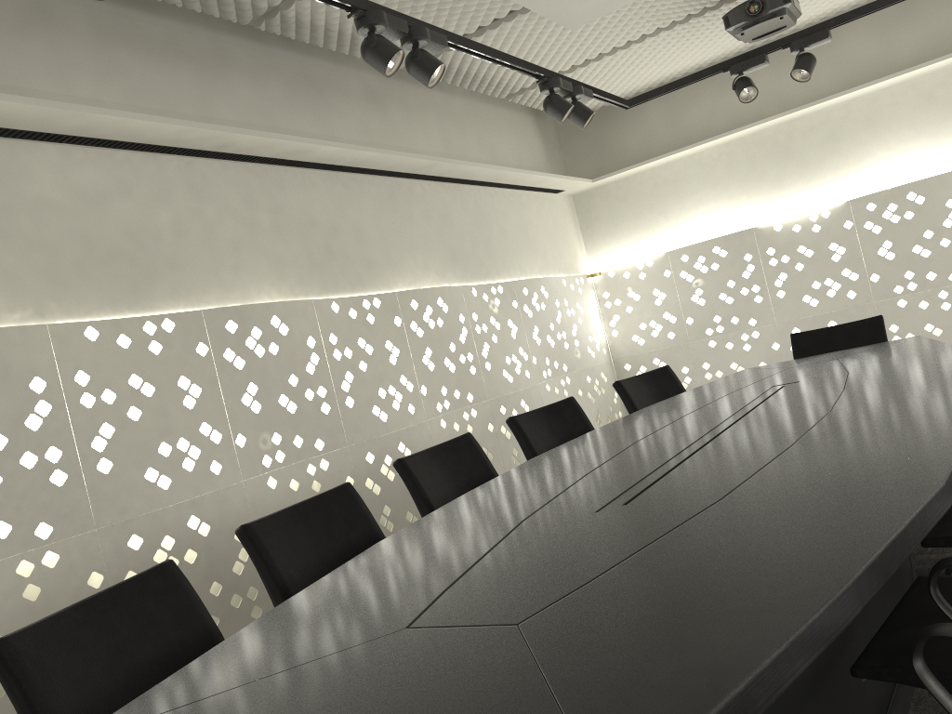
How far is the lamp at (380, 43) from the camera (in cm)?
248.1
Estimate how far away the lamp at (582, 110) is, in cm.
369.0
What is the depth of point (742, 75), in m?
3.85
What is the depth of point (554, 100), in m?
3.44
